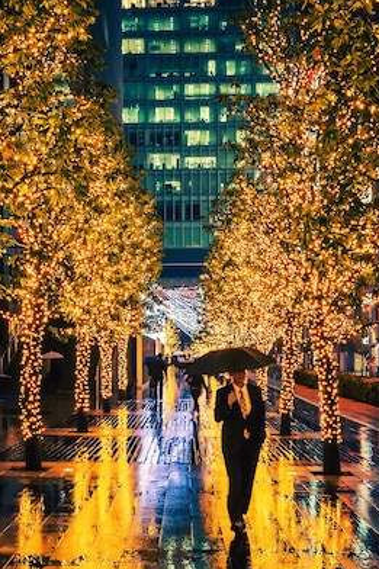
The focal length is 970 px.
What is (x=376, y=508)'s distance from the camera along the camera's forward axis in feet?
48.8

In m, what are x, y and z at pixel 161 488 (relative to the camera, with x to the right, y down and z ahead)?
(-0.48, 3.57, 16.92)

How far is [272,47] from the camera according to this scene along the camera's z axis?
933 inches

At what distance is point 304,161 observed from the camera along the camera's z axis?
21866 millimetres

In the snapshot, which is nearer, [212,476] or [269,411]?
[212,476]

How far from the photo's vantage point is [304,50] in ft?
75.8

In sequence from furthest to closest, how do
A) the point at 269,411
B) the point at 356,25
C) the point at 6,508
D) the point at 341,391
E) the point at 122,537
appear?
1. the point at 341,391
2. the point at 269,411
3. the point at 6,508
4. the point at 122,537
5. the point at 356,25

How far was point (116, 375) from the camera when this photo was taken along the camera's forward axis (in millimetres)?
53314

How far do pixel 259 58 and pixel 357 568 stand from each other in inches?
623

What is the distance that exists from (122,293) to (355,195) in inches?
873

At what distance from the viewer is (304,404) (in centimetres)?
4324

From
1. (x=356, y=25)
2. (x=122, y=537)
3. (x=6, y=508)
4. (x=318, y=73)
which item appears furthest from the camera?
(x=318, y=73)

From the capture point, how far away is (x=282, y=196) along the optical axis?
25.1 m

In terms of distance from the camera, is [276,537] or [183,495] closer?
[276,537]

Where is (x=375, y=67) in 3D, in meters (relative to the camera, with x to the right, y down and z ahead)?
(2.05, -2.39, 10.73)

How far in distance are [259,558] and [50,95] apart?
19.8ft

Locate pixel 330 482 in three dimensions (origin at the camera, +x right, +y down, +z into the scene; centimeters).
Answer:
(258, 363, 1774)

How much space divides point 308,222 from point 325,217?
0.35 metres

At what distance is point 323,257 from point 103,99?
17.3 ft

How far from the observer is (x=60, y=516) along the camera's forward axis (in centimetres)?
1394

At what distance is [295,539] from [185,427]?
62.1ft

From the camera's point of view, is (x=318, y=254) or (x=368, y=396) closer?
(x=318, y=254)

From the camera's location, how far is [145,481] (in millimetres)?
17867
